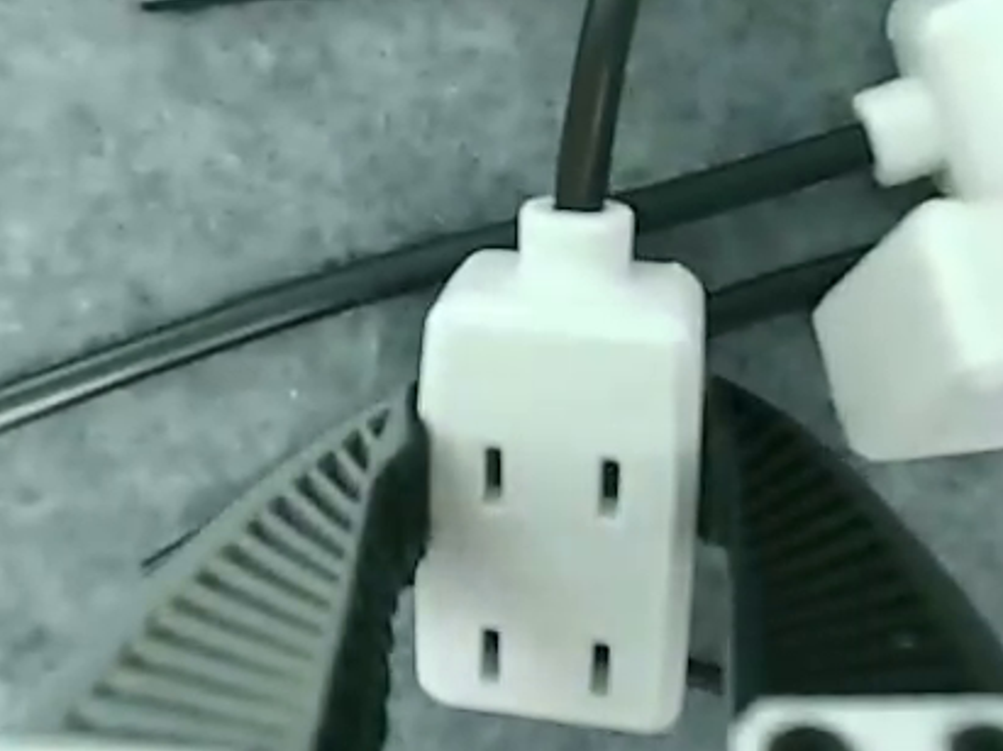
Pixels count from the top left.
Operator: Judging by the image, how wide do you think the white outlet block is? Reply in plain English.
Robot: My estimate is 2.7 centimeters.
